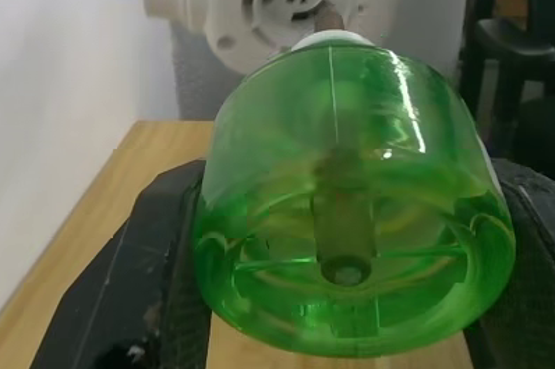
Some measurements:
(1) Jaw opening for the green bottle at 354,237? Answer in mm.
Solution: roughly 41 mm
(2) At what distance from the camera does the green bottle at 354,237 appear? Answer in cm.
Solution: roughly 7.0 cm
